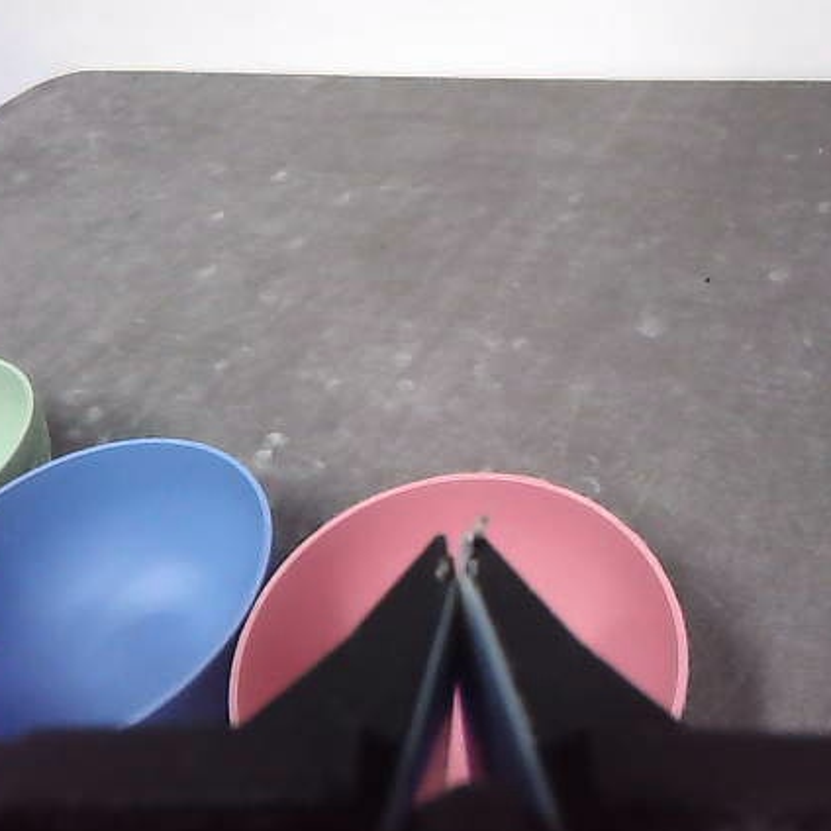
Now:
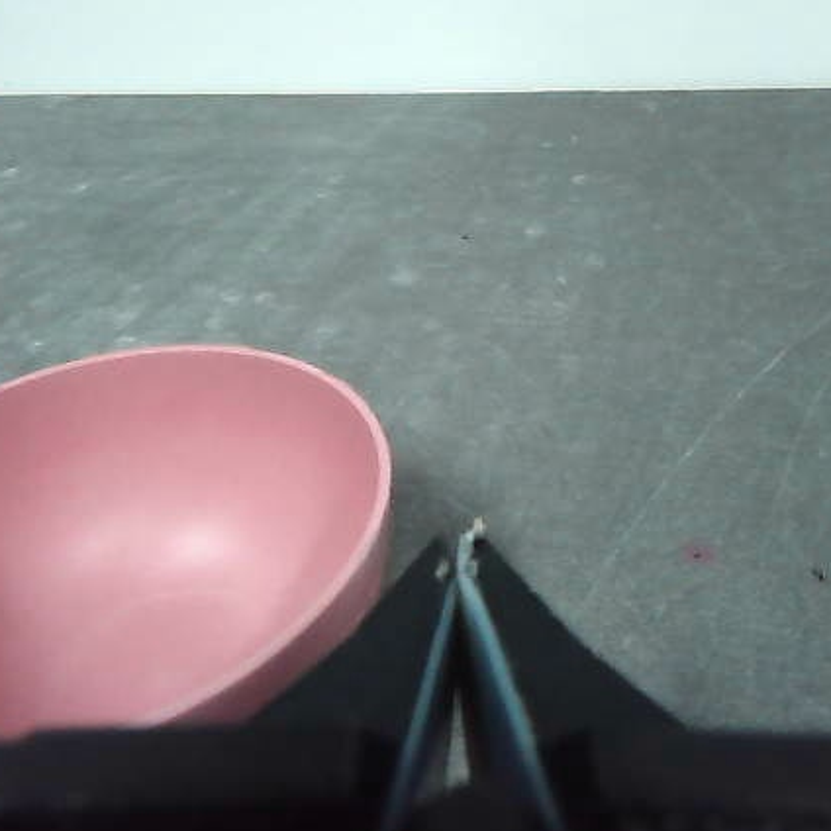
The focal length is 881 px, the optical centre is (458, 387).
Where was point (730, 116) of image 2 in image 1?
out of view
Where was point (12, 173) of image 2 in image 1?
[282, 176]
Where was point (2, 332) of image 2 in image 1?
[303, 366]
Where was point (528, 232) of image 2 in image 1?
[772, 277]
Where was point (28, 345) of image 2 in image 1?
[327, 384]
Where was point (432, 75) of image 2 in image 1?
[668, 61]
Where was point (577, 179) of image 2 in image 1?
[823, 208]
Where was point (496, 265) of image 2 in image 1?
[740, 319]
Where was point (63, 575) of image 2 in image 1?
hidden
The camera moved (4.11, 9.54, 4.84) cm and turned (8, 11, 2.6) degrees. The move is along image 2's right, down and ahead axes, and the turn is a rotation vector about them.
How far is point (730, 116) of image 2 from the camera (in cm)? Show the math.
Same point in image 1: out of view, so can't triangulate
Depth: about 65.5 cm
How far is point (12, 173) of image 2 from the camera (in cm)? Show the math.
Same point in image 1: (282, 176)
Lens distortion: small
With the camera's turn undone = (282, 176) rotated by (-8, -11, -2.6) degrees = (96, 307)
Shift in y = 307 - 173 = 134 px
Pixels from centre = 307 - 387 = -80 px
Depth = (focal length * move down - pixels from centre * move ahead) / shift = (881 * 9.54 - (-80) * 4.84) / 134 = (8404.74 - (-387.2)) / 134 = 8791.94 / 134 = 65.6 cm
